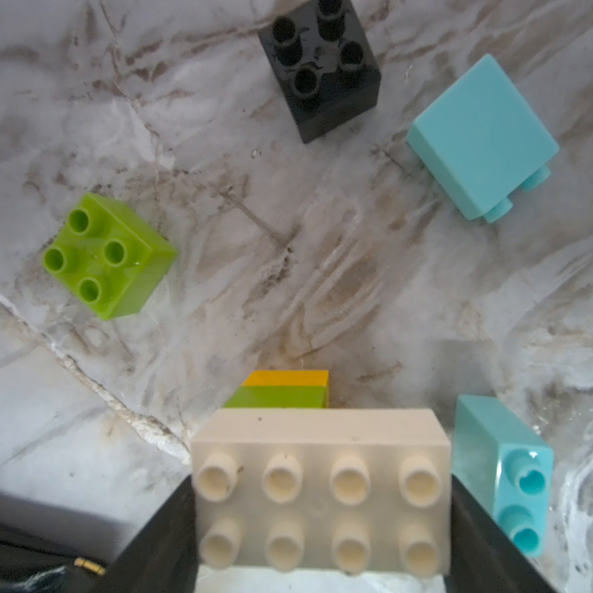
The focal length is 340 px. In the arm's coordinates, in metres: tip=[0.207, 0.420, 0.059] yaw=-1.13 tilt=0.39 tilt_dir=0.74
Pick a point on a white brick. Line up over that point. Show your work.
White brick: at (319, 443)
Spot straight below the gripper: (323, 493)
Gap right in the image ≈ 0.000 m
Gap up in the image ≈ 0.019 m
Image right, in the arm's axes = (cos(yaw), sin(yaw)) = (cos(-1.13), sin(-1.13)) = (0.427, -0.904)
Image up, in the arm's axes = (-sin(yaw), cos(yaw)) = (0.904, 0.427)
Move = gap right · image right + gap up · image up = 0.000 · (0.427, -0.904) + 0.019 · (0.904, 0.427) = (0.017, 0.008) m
Goal = tip + move = (0.207, 0.420) + (0.017, 0.008) = (0.224, 0.428) m
Distance to move = √(0.017² + 0.008²) = 0.019 m
Lined up to begin with (within 0.02 m)? 0.019 < 0.02, so yes
